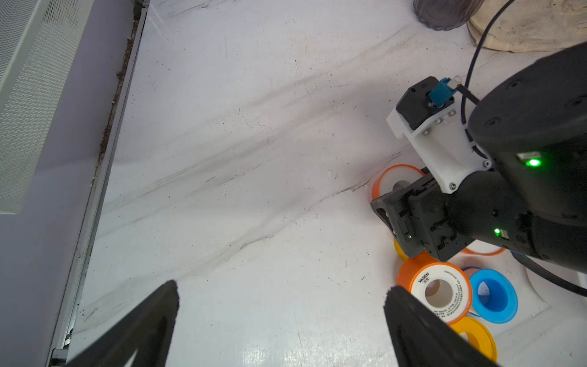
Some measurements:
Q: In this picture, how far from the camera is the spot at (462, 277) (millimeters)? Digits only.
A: 230
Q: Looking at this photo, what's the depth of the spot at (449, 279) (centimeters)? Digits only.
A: 23.1
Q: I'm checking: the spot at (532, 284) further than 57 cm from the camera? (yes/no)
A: No.
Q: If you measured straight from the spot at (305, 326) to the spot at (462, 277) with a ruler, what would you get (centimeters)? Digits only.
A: 18.9
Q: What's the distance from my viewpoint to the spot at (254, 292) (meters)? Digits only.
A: 0.272
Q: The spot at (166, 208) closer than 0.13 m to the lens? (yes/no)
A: No.
